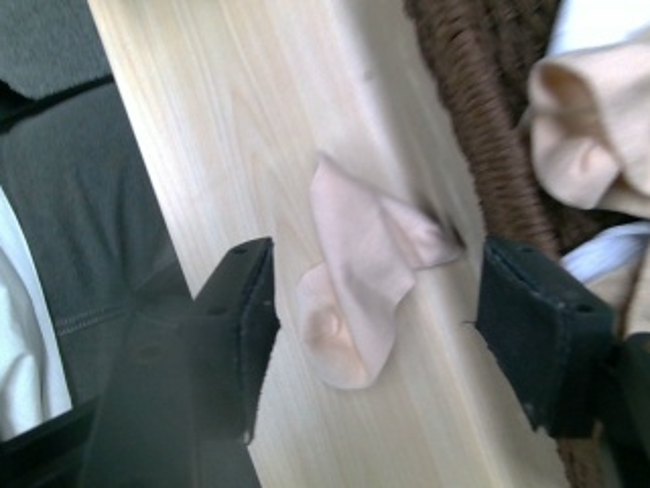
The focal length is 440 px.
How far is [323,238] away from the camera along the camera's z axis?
0.868 ft

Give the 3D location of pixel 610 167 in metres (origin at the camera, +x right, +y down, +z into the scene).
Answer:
(0.126, -0.034, 0.189)

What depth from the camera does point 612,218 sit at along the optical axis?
223mm

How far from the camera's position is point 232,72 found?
0.272 metres

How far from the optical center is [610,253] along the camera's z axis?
219 millimetres

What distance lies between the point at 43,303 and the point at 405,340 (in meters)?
0.306

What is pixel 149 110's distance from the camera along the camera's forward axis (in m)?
0.283

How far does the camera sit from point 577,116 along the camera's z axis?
19.0 cm

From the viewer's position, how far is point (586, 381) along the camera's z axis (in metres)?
0.071

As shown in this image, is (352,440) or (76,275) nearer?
(352,440)

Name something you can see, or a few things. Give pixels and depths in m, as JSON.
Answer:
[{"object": "table", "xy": [232, 135], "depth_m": 0.273}]

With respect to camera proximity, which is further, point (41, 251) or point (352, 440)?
point (41, 251)

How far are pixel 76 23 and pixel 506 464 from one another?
1.202m

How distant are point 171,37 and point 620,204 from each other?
0.272 metres

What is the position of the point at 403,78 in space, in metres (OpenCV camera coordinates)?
(0.045, -0.096, 0.253)

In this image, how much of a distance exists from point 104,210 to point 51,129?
0.085 meters

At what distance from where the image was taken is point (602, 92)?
17.3 centimetres

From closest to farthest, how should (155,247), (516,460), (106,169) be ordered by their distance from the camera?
(516,460) < (106,169) < (155,247)
